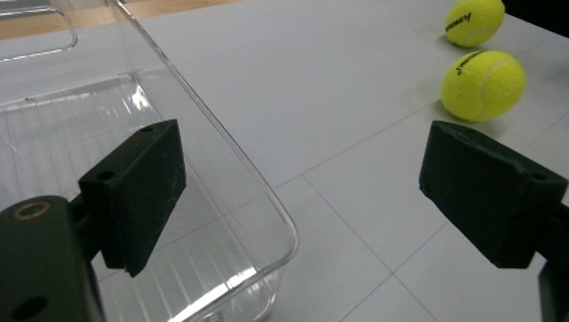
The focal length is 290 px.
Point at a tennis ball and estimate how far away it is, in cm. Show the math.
Position in the image: (482, 87)
Opposite edges: (483, 51), (483, 120)
Size in the image = 120 - 51 = 69 px
Real size ≈ 6.1 cm
Depth = focal length × real size / size in the image = 290 × 6.1 / 69 = 25.6 cm
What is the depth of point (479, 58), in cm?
25.8
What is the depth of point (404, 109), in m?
0.293
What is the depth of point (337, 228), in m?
0.194
